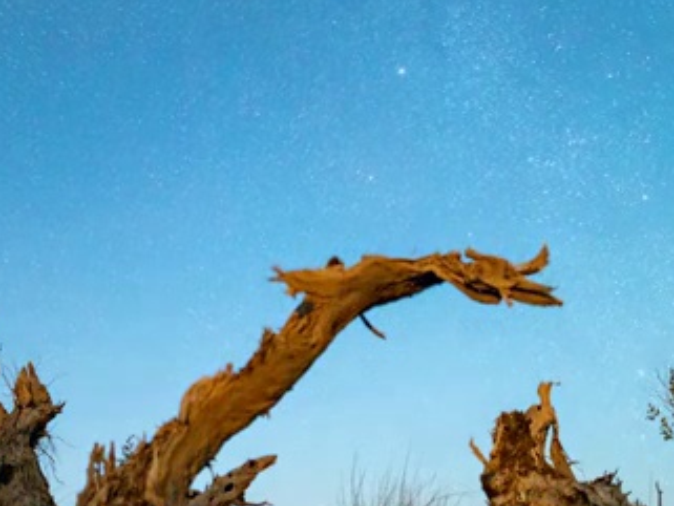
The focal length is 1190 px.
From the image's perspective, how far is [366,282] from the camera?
29.0 feet

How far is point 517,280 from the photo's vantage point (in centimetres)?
859

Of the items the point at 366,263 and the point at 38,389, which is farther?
the point at 38,389

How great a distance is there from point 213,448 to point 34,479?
5592 mm

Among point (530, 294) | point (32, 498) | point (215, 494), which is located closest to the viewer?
point (530, 294)

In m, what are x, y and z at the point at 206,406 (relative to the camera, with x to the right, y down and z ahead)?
(-0.98, 1.15, 8.90)

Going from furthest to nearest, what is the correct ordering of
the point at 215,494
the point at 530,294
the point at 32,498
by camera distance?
the point at 32,498
the point at 215,494
the point at 530,294

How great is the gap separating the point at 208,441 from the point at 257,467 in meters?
1.86

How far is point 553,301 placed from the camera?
8.64 metres

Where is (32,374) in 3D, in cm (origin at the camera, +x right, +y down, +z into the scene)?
(-378, 152, 1453)

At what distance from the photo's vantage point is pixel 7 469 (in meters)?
13.8

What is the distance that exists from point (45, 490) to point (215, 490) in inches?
163

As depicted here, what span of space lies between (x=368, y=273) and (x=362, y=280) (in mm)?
65

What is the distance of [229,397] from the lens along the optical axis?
29.2 feet

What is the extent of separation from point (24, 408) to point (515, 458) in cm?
596

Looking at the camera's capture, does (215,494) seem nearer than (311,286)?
No

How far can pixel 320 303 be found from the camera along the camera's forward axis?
8.85 metres

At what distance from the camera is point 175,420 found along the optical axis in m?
8.89

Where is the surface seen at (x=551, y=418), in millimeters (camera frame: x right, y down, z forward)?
(2174, 1697, 12492)

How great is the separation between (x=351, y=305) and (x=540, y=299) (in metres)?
1.35

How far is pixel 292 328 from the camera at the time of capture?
890 cm

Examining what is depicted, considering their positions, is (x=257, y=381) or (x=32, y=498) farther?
(x=32, y=498)

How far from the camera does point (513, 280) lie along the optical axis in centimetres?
860
